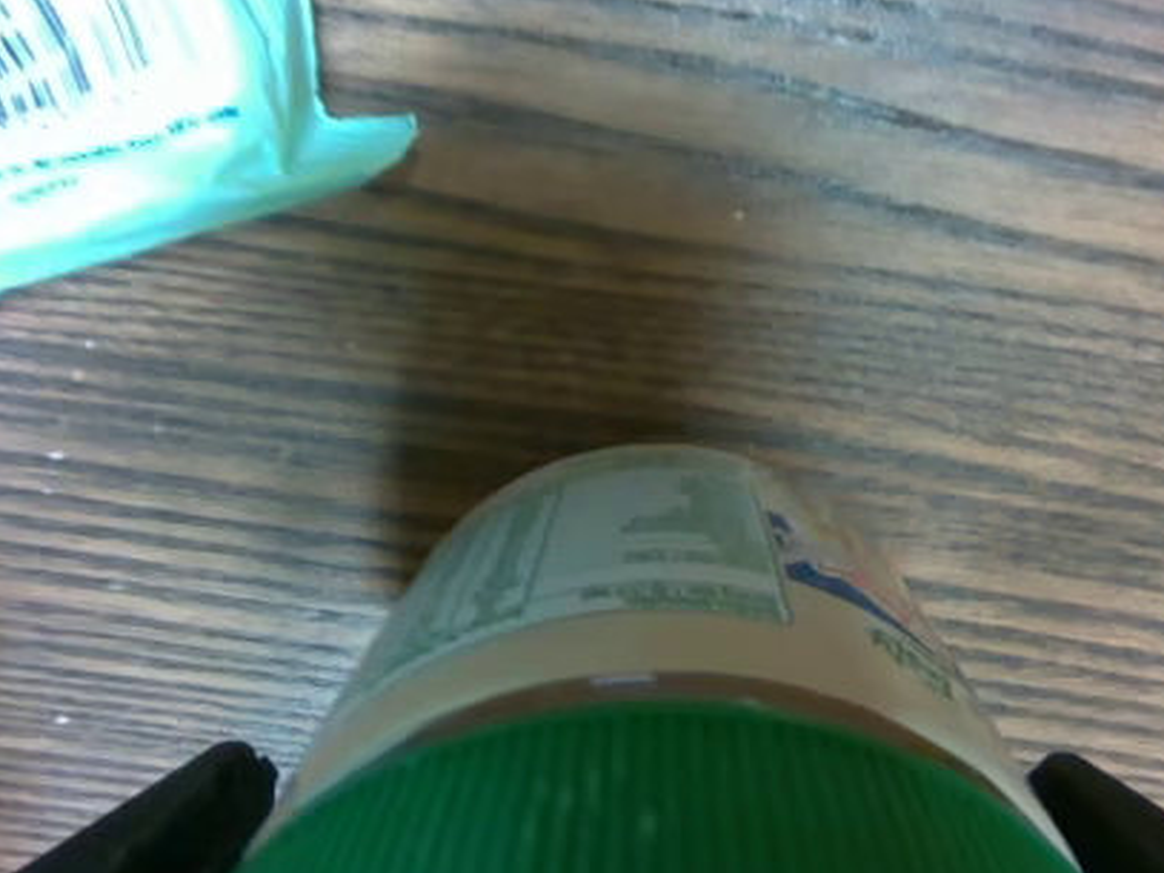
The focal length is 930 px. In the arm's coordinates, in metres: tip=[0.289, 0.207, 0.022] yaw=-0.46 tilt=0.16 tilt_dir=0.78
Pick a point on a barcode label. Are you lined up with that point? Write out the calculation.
Barcode label: pixel (41, 41)
Where the gripper would land: (661, 659)
Gap right in the picture ~ -0.056 m
Gap up in the picture ~ 0.073 m
Picture right, in the arm's axes = (cos(yaw), sin(yaw)) = (cos(-0.46), sin(-0.46)) = (0.896, -0.444)
Picture up, in the arm's axes = (-sin(yaw), cos(yaw)) = (0.444, 0.896)
Move = gap right * picture right + gap up * picture up = -0.056 * (0.896, -0.444) + 0.073 * (0.444, 0.896) = (-0.018, 0.090) m
Target = tip + move = (0.289, 0.207) + (-0.018, 0.090) = (0.271, 0.297) m
Length of the move = sqrt((-0.018)**2 + 0.090**2) = 0.092 m
Lined up (within 0.02 m)? 0.092 >= 0.02, so no
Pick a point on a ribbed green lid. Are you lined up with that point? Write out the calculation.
Ribbed green lid: pixel (607, 837)
Where the gripper would land: (661, 659)
Gap right in the picture ~ -0.006 m
Gap up in the picture ~ 0.023 m, ignoring height (the point only appears below the landing spot because of the viewpoint)
Picture right, in the arm's axes = (cos(yaw), sin(yaw)) = (cos(-0.46), sin(-0.46)) = (0.896, -0.444)
Picture up, in the arm's axes = (-sin(yaw), cos(yaw)) = (0.444, 0.896)
Move = gap right * picture right + gap up * picture up = -0.006 * (0.896, -0.444) + 0.023 * (0.444, 0.896) = (0.005, 0.023) m
Target = tip + move = (0.289, 0.207) + (0.005, 0.023) = (0.294, 0.230) m
Length of the move = sqrt(0.005**2 + 0.023**2) = 0.024 m
Lined up (within 0.02 m)? 0.024 >= 0.02, so no
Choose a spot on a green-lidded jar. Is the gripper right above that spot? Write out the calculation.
Green-lidded jar: pixel (659, 771)
Where the gripper would land: (661, 659)
Gap right in the picture ~ -0.002 m
Gap up in the picture ~ 0.025 m, ignoring height (the point only appears below the landing spot because of the viewpoint)
Picture right, in the arm's axes = (cos(yaw), sin(yaw)) = (cos(-0.46), sin(-0.46)) = (0.896, -0.444)
Picture up, in the arm's axes = (-sin(yaw), cos(yaw)) = (0.444, 0.896)
Move = gap right * picture right + gap up * picture up = -0.002 * (0.896, -0.444) + 0.025 * (0.444, 0.896) = (0.009, 0.023) m
Target = tip + move = (0.289, 0.207) + (0.009, 0.023) = (0.298, 0.230) m
Length of the move = sqrt(0.009**2 + 0.023**2) = 0.025 m
Lined up (within 0.02 m)? 0.025 >= 0.02, so no
